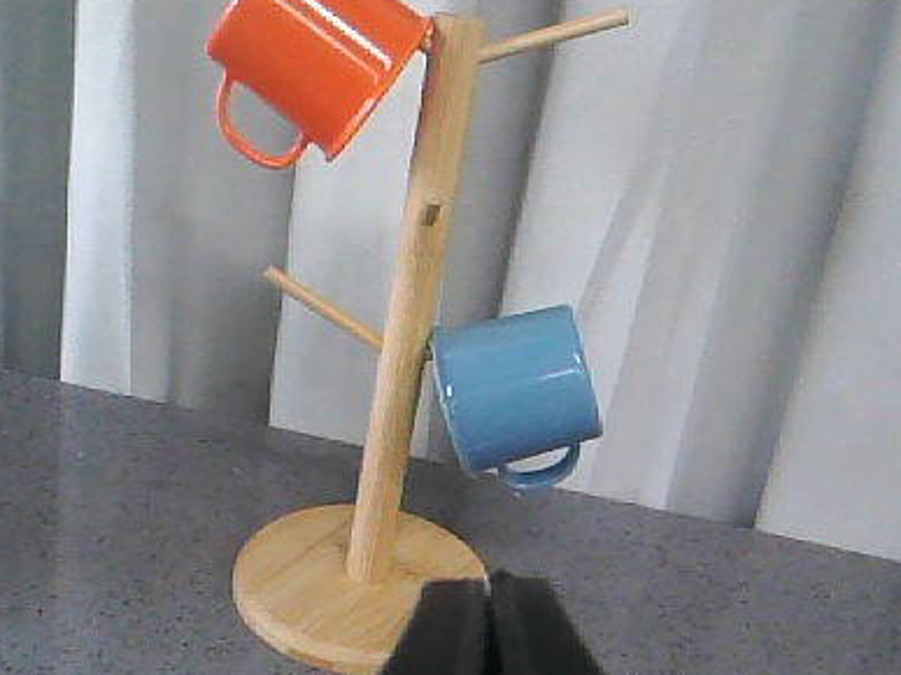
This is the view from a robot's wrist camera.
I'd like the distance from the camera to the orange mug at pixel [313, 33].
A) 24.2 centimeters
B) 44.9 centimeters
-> B
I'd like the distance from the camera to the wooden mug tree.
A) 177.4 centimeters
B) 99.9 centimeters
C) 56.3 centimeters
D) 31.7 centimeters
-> C
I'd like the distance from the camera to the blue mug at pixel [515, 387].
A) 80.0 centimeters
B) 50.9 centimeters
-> B
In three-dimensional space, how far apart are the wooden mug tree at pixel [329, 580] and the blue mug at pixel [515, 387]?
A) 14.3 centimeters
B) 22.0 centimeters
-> A
